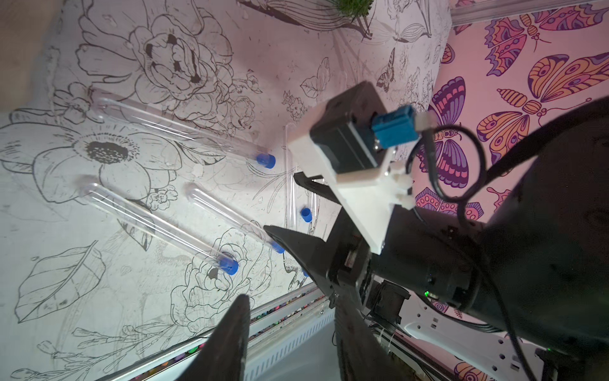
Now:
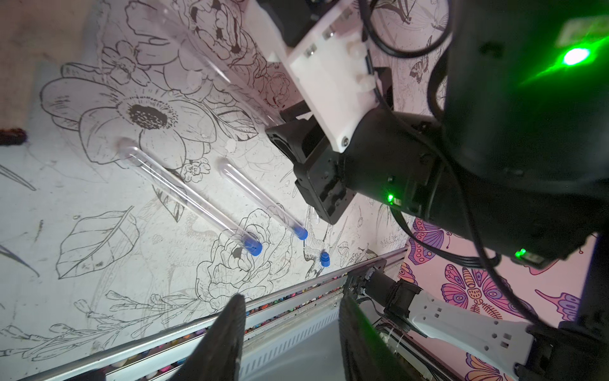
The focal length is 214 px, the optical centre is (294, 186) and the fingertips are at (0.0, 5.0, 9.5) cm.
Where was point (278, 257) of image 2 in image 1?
[258, 272]
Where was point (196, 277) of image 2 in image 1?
[171, 302]
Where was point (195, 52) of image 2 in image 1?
[152, 86]
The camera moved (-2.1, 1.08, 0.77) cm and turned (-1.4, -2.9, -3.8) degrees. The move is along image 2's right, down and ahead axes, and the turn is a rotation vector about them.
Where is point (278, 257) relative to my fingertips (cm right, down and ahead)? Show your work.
Match in image 1: (258, 272)
Lens distortion: small
With the camera's turn undone = (258, 272) rotated by (1.4, 2.9, 3.8) degrees = (264, 263)
Disparity in x = 264 - 278 = -14 px
Pixels from centre = 264 - 294 = -30 px
Depth = (focal length * move right - pixels from centre * move ahead) / disparity = (214 * (-2.1) - (-30) * 0.77) / (-14) = (-449.4 - (-23.1)) / (-14) = -426.3 / (-14) = 30.4 cm
Right of the camera ~ -2.2 cm
Down from the camera ~ 9.4 cm
Offset = (right, down, depth) - fingertips = (-2.2, 9.4, 30.4) - (0.0, 5.0, 9.5) = (-2.2, 4.4, 20.9) cm
Would closing now pinch that exact spot? no
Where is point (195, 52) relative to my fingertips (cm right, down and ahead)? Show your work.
Match in image 1: (152, 86)
Lens distortion: small
With the camera's turn undone = (152, 86) rotated by (1.4, 2.9, 3.8) degrees = (172, 74)
Disparity in x = 172 - 195 = -23 px
Pixels from centre = 172 - 294 = -122 px
Depth = (focal length * move right - pixels from centre * move ahead) / disparity = (214 * (-2.1) - (-122) * 0.77) / (-23) = (-449.4 - (-93.94)) / (-23) = -355.46 / (-23) = 15.5 cm
Right of the camera ~ -7.1 cm
Down from the camera ~ -9.2 cm
Offset = (right, down, depth) - fingertips = (-7.1, -9.2, 15.5) - (0.0, 5.0, 9.5) = (-7.1, -14.2, 6.0) cm
Would closing now pinch that exact spot? no
